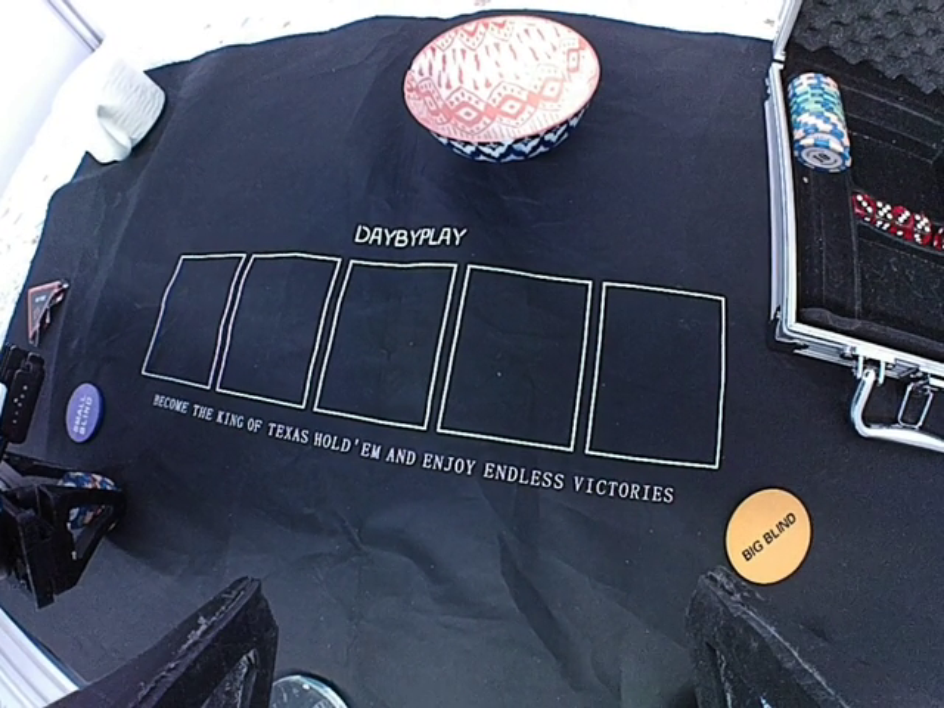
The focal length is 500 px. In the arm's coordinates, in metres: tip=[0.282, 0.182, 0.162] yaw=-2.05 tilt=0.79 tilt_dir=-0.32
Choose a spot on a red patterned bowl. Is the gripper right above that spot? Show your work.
Red patterned bowl: at (499, 87)
Where the gripper would land: (530, 555)
Offset right in the picture ≈ -0.002 m
Offset up in the picture ≈ 0.294 m
Picture right, in the arm's axes = (cos(yaw), sin(yaw)) = (cos(-2.05), sin(-2.05)) = (-0.461, -0.887)
Picture up, in the arm's axes = (-sin(yaw), cos(yaw)) = (0.887, -0.461)
Move = offset right × picture right + offset up × picture up = -0.002 × (-0.461, -0.887) + 0.294 × (0.887, -0.461) = (0.262, -0.134) m
Target = tip + move = (0.282, 0.182) + (0.262, -0.134) = (0.544, 0.048) m
Length of the move = √(0.262² + (-0.134)²) = 0.294 m
Lined up (within 0.02 m)? 0.294 ≥ 0.02, so no
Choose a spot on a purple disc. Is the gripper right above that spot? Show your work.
Purple disc: at (83, 412)
Where the gripper would land: (530, 555)
Offset right in the picture ≈ -0.338 m
Offset up in the picture ≈ 0.082 m
Picture right, in the arm's axes = (cos(yaw), sin(yaw)) = (cos(-2.05), sin(-2.05)) = (-0.461, -0.887)
Picture up, in the arm's axes = (-sin(yaw), cos(yaw)) = (0.887, -0.461)
Move = offset right × picture right + offset up × picture up = -0.338 × (-0.461, -0.887) + 0.082 × (0.887, -0.461) = (0.229, 0.262) m
Target = tip + move = (0.282, 0.182) + (0.229, 0.262) = (0.511, 0.444) m
Length of the move = √(0.229² + 0.262²) = 0.348 m
Lined up (within 0.02 m)? 0.348 ≥ 0.02, so no
